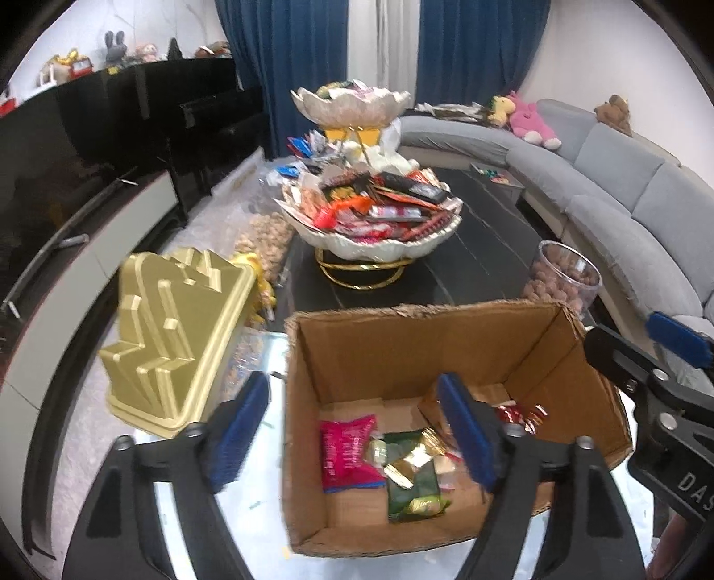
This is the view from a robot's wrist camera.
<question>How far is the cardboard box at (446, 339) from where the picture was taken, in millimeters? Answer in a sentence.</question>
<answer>The distance between the lens and the cardboard box at (446, 339) is 209 mm.</answer>
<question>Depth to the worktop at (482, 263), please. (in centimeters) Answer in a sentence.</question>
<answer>The worktop at (482, 263) has a depth from the camera of 47.1 cm.</answer>
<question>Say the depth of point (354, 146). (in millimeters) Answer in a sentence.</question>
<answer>The estimated depth of point (354, 146) from the camera is 671 mm.</answer>
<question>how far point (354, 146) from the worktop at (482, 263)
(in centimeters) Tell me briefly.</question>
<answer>Straight-line distance, point (354, 146) to the worktop at (482, 263): 47.6 cm.</answer>
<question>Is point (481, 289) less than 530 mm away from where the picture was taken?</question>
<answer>Yes.</answer>
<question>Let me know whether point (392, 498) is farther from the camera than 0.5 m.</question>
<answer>No.</answer>
